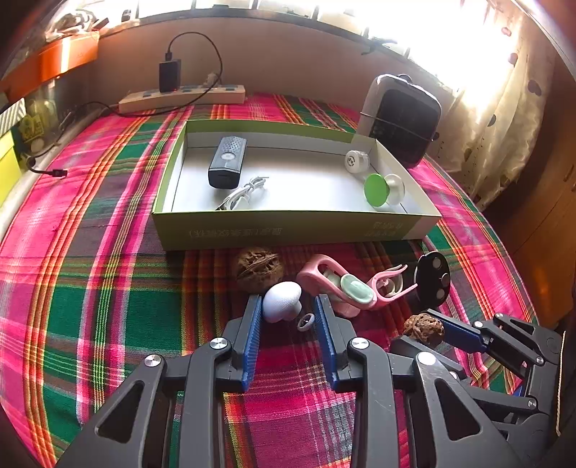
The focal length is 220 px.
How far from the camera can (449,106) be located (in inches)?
19.60

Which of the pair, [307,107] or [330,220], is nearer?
[330,220]

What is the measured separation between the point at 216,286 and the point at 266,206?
0.265 feet

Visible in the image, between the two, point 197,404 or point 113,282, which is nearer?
point 197,404

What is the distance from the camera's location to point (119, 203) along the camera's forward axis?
152 mm

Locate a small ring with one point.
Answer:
(305, 321)

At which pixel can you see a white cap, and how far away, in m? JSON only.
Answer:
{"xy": [356, 161], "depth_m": 0.231}

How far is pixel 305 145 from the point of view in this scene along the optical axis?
25.0 centimetres

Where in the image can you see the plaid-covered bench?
(90, 288)

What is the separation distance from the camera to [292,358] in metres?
0.11

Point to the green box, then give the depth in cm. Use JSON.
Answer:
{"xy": [288, 230], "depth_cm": 14.5}

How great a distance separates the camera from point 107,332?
0.09 m

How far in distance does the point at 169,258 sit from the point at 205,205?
54mm

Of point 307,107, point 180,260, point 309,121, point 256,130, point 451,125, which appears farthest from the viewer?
point 451,125

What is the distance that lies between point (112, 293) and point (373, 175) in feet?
0.79

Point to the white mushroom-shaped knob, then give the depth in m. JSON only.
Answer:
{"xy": [282, 301], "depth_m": 0.110}

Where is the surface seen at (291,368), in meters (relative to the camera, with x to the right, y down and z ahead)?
(0.002, 0.068, 0.109)

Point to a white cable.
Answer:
(241, 191)

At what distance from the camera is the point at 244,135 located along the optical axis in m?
0.22

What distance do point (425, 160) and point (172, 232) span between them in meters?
0.49

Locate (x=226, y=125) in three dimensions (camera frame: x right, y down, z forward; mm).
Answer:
(-66, -128, 207)

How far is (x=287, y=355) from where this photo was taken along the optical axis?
0.11 meters

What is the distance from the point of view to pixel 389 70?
1.350 feet
